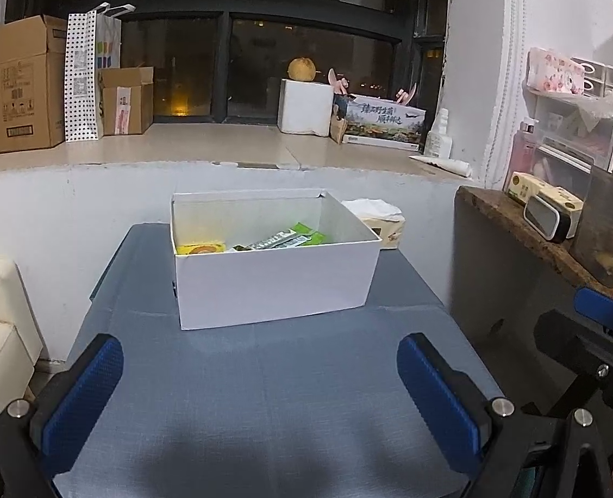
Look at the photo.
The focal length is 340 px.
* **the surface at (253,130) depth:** 105.6 centimetres
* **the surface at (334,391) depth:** 37.7 centimetres
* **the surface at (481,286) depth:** 112.5 centimetres
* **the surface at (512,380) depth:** 119.4 centimetres
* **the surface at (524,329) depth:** 129.0 centimetres
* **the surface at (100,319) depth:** 40.4 centimetres
